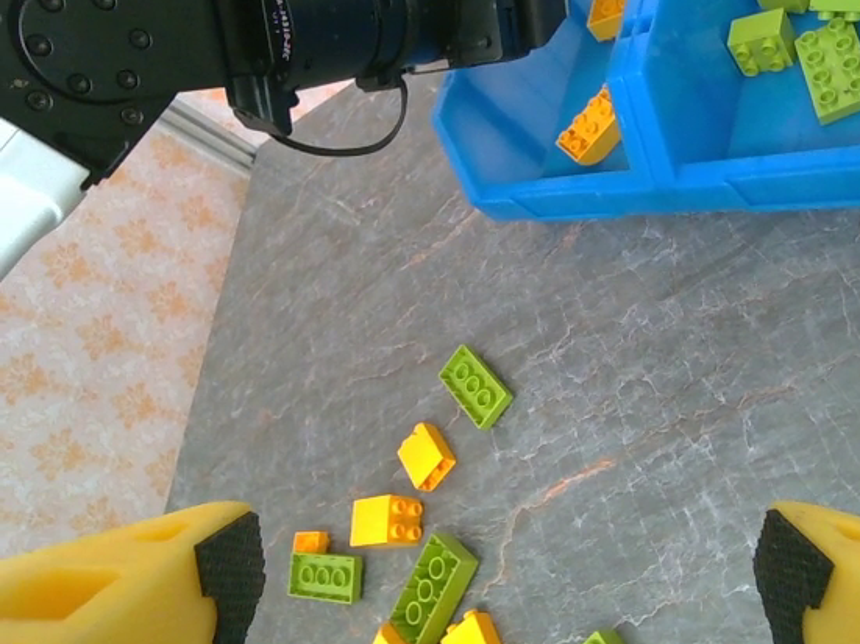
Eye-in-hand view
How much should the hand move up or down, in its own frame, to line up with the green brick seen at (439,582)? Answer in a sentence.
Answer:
For the arm to point straight at the green brick seen at (439,582), its up/down shift in the gripper's own frame is 26.3 cm down.
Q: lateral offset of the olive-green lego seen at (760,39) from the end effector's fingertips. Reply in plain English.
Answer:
Roughly 15.4 cm to the right for the olive-green lego seen at (760,39).
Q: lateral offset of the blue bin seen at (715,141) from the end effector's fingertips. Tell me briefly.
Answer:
Roughly 12.8 cm to the right for the blue bin.
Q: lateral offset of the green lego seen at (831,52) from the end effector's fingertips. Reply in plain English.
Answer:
Roughly 19.0 cm to the right for the green lego seen at (831,52).
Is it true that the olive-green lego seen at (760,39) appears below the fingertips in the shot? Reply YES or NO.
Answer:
NO.
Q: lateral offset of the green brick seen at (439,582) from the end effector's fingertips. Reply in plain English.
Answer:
Roughly 4.3 cm to the left for the green brick seen at (439,582).
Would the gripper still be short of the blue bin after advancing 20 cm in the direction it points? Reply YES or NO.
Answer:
YES
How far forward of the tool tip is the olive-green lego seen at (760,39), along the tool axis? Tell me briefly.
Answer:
33.2 cm more.
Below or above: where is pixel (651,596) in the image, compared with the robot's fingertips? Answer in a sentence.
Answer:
In the image, pixel (651,596) is below the robot's fingertips.
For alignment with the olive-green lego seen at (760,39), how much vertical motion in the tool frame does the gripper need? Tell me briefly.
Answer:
Should be 5.4 cm up.
